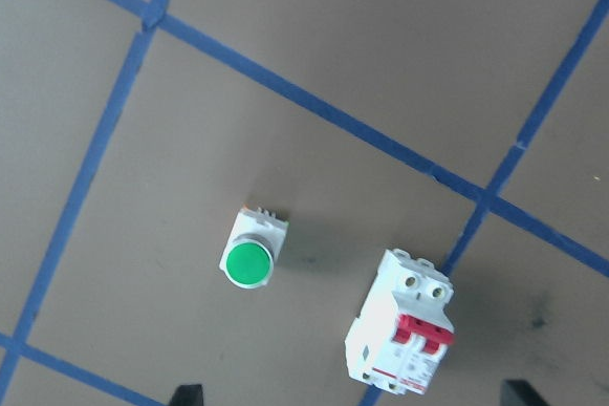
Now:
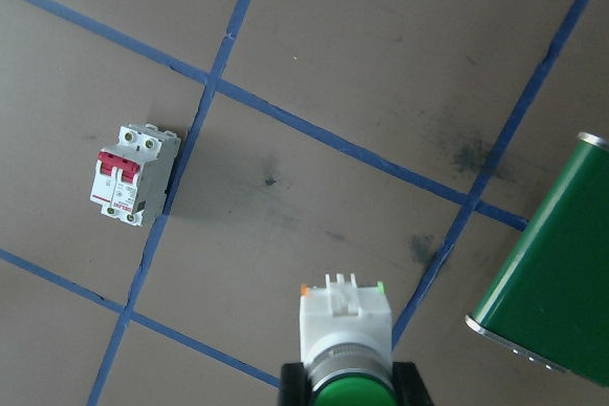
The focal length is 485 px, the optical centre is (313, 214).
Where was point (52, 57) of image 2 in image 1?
[271, 154]
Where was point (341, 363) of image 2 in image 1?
out of view
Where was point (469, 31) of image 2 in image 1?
out of view
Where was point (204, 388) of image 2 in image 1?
out of view
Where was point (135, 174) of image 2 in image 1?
[444, 345]
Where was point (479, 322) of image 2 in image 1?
out of view
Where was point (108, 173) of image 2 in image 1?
[402, 341]
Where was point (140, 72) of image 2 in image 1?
[393, 183]
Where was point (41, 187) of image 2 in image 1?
[225, 322]
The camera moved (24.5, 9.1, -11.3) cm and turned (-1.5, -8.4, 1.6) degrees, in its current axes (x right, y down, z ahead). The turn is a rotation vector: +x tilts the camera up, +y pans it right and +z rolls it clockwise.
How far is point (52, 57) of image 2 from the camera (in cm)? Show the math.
In image 1: (271, 154)
Lens distortion: small
Corrected for the turn = (271, 154) rotated by (1.5, 8.4, -1.6) degrees = (340, 141)
Disparity in x = 340 - 52 = 288 px
Pixels from centre = 340 - 313 = 27 px
Depth = (focal length × move right - pixels from centre × move ahead) / disparity = (485 × 24.5 - 27 × (-11.3)) / 288 = (11882.5 - (-305.1)) / 288 = 12187.6 / 288 = 42.3 cm
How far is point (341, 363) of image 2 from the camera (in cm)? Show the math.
In image 1: out of view, so can't triangulate
Depth ≈ 14.5 cm
